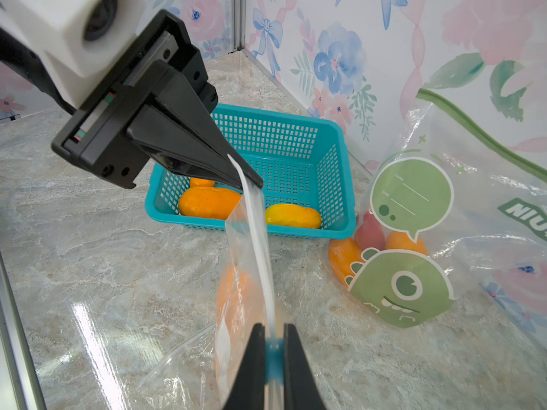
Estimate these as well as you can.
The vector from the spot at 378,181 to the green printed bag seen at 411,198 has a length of 0.054 metres.
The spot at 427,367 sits 0.411 metres from the camera.
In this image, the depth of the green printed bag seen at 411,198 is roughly 0.339 metres.
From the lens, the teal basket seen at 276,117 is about 0.501 metres away.
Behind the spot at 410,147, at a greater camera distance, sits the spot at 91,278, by 0.085 metres.
